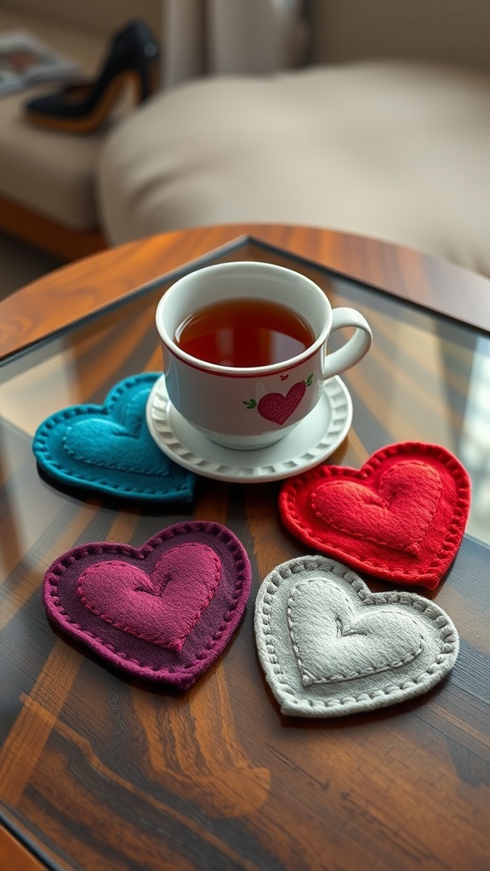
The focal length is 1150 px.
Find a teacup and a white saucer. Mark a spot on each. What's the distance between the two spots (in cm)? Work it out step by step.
Teacup: pixel (257, 384), depth ≈ 61.9 cm
White saucer: pixel (258, 459), depth ≈ 66.0 cm
Offset in the image plane ≈ 4.1 cm
Depth offset = 66.0 - 61.9 = 4.1 cm
Distance = sqrt(offset in the image plane^2 + depth offset^2) = sqrt(4.1^2 + 4.1^2) = 5.8 cm
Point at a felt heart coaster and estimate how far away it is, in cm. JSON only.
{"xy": [152, 600], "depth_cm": 58.7}
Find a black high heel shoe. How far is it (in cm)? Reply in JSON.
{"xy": [106, 88], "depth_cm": 151.7}
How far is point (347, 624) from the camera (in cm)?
57.7
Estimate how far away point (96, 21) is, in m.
2.04
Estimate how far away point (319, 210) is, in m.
1.05
